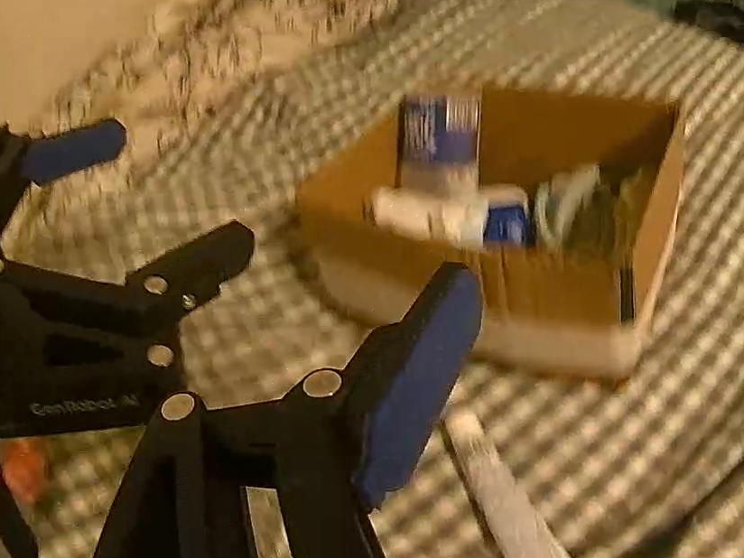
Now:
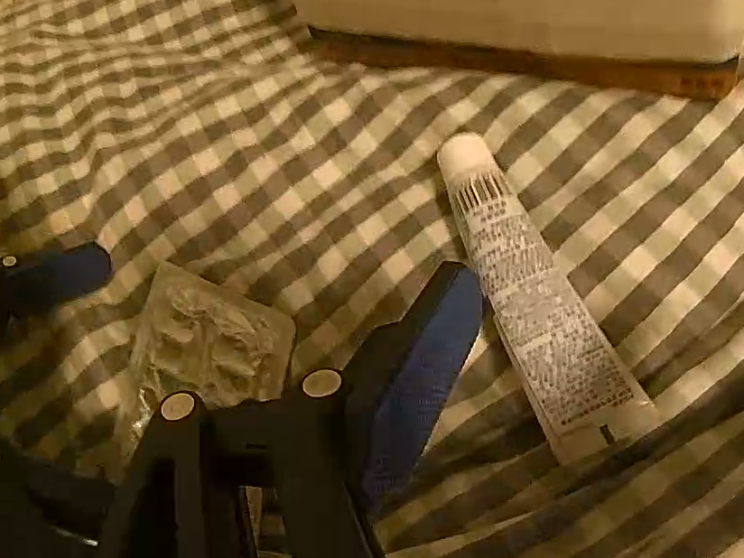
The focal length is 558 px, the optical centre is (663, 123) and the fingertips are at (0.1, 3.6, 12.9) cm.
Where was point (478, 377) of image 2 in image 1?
[475, 548]
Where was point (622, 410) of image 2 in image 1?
out of view
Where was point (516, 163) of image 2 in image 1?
[494, 429]
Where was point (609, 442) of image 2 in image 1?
out of view
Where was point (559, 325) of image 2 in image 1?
[523, 524]
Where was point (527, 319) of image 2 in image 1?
[506, 520]
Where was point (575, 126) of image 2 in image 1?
[529, 406]
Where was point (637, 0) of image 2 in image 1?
[566, 342]
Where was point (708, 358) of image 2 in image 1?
[609, 542]
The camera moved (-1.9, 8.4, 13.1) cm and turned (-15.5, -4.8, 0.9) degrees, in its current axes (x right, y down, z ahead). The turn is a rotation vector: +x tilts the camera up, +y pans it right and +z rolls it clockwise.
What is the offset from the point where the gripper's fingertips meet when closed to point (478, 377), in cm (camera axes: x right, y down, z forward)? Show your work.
In image 1: (475, 548)
Lens distortion: too large to triangulate
Estimated depth ~ 15.8 cm
Right of the camera ~ -5.9 cm
Down from the camera ~ 8.1 cm
From the fingertips = (right, down, depth) - fingertips = (-5.9, 8.1, 15.8) - (0.1, 3.6, 12.9) = (-6.0, 4.5, 2.9) cm
Between the fingers? no
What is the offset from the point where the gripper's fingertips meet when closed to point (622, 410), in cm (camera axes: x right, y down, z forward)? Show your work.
In image 1: out of view, so can't triangulate
Estimated depth ~ 14.6 cm
Right of the camera ~ -1.2 cm
Down from the camera ~ 8.3 cm
From the fingertips = (right, down, depth) - fingertips = (-1.2, 8.3, 14.6) - (0.1, 3.6, 12.9) = (-1.3, 4.7, 1.7) cm
Between the fingers? no
